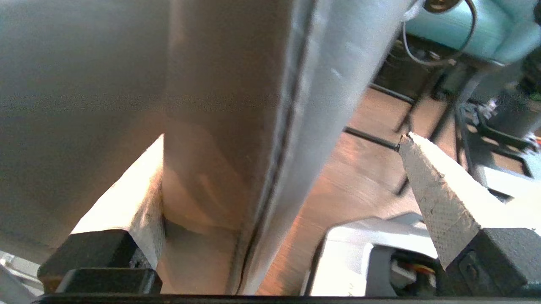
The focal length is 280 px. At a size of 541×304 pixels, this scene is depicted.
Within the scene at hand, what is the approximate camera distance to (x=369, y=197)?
102.8 centimetres

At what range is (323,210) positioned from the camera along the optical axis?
0.935 metres

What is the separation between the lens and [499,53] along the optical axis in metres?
0.644

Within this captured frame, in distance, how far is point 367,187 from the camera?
41.79 inches

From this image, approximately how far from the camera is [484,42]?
25.40 inches

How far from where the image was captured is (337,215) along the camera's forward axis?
93.1cm

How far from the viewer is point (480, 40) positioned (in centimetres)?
64.7

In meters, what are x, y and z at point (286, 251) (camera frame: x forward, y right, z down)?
(0.805, 0.043, 0.283)

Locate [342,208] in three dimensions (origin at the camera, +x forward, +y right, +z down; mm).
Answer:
(954, 246, 187)

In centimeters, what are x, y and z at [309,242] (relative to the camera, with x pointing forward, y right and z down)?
(84.2, 11.7, 27.1)

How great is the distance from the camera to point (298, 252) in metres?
0.814

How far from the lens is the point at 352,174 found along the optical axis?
1.099 meters
